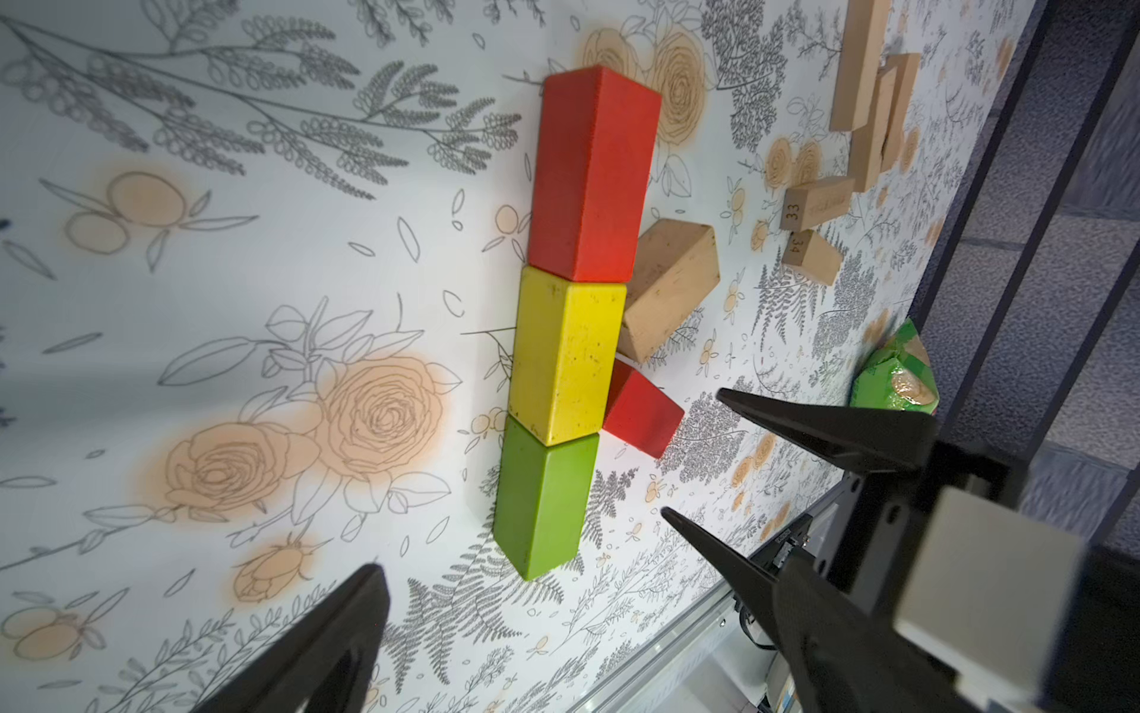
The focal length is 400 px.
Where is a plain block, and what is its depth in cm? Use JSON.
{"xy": [674, 280], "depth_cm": 16.9}
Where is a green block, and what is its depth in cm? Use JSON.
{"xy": [544, 473], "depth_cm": 15.5}
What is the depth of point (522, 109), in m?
0.134
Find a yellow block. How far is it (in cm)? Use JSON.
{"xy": [567, 328], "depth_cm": 13.9}
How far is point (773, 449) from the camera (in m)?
0.414
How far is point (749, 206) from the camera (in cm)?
24.0
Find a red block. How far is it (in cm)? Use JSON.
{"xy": [599, 110], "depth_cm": 11.9}
